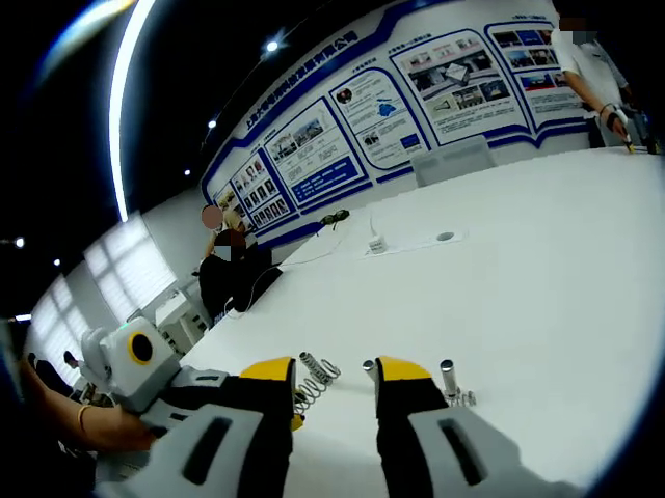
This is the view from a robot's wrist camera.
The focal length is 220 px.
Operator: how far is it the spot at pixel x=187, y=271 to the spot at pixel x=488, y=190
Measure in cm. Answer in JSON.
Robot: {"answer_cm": 480}
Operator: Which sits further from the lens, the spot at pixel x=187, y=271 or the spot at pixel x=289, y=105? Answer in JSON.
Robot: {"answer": "spot at pixel x=187, y=271"}
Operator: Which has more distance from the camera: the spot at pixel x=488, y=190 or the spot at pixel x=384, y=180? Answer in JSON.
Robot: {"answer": "spot at pixel x=384, y=180"}
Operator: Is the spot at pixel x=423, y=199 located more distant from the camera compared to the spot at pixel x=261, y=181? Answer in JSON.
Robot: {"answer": false}
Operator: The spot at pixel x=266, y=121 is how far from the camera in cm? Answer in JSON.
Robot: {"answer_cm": 243}
